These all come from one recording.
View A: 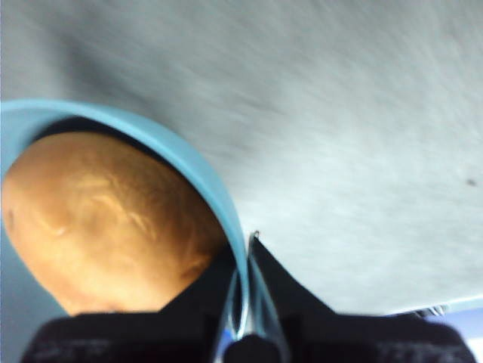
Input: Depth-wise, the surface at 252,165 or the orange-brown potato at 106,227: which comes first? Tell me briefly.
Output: The closer one is the orange-brown potato at 106,227.
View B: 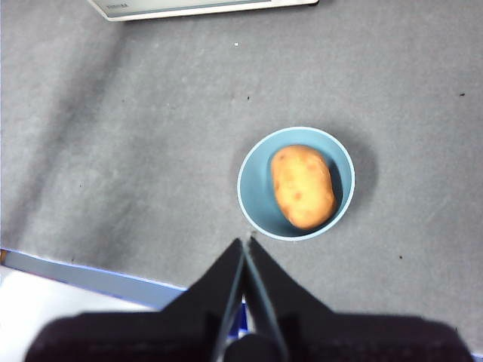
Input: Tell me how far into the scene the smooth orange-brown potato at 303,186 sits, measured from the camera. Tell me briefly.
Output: 33.6 centimeters, roughly.
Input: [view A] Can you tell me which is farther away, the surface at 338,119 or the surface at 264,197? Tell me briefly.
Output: Probably the surface at 264,197.
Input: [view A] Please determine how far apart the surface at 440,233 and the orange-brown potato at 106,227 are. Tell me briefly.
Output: That's roughly 15.7 centimeters.
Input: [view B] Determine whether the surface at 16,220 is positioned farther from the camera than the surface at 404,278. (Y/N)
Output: Y
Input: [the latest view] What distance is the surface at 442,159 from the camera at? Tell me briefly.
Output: Looks like 35.4 centimeters.
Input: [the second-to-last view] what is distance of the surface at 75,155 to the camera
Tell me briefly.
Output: Somewhere near 10.8 centimeters.
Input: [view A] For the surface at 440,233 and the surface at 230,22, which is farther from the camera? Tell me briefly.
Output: That's the surface at 440,233.
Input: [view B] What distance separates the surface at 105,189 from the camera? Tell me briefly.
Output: Close to 50.1 centimeters.
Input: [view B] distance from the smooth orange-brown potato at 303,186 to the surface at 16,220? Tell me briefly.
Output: My estimate is 47.6 centimeters.
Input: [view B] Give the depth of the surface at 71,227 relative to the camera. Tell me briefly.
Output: The camera is 50.2 centimeters from the surface at 71,227.
